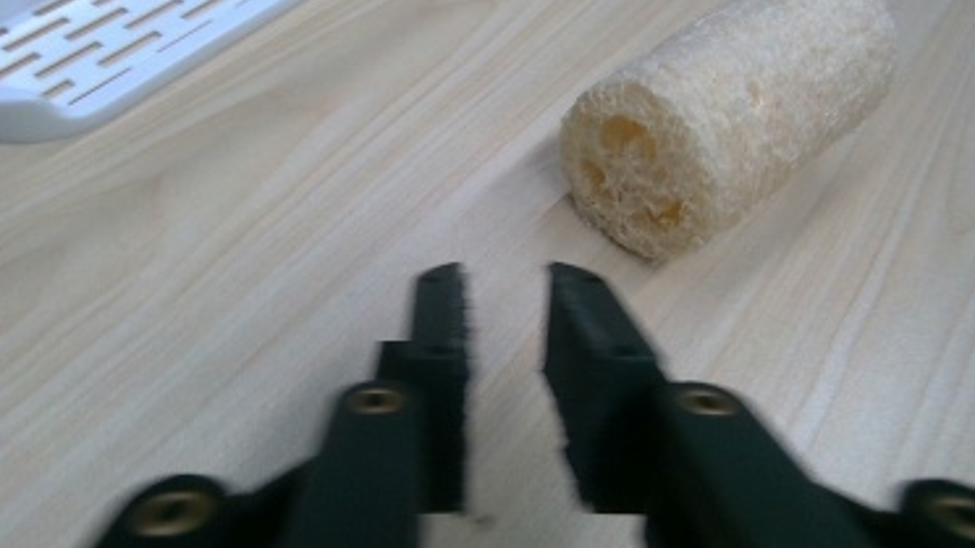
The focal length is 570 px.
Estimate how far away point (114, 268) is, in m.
0.146
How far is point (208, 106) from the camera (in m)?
0.176
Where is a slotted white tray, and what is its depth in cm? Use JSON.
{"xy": [45, 40], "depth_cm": 18.3}
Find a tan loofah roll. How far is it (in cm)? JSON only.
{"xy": [693, 129], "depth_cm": 12.2}
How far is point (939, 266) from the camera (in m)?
0.163
